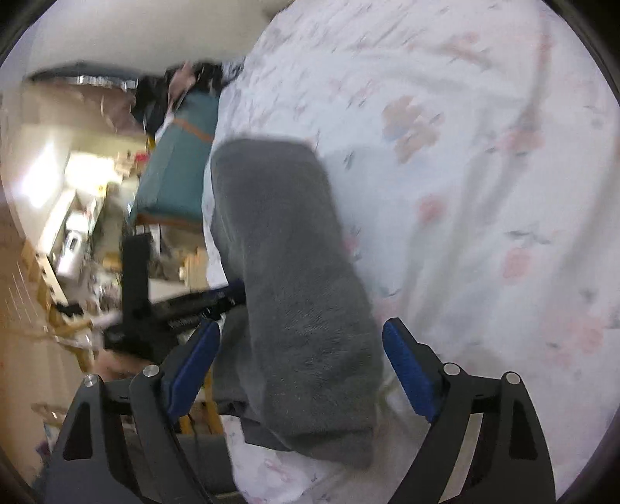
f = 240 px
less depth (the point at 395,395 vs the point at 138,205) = The point at 395,395
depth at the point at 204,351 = 90 mm
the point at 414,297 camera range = 146 mm
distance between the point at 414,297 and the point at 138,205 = 582 mm
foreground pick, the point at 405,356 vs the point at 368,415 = The point at 405,356
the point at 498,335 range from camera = 93 mm
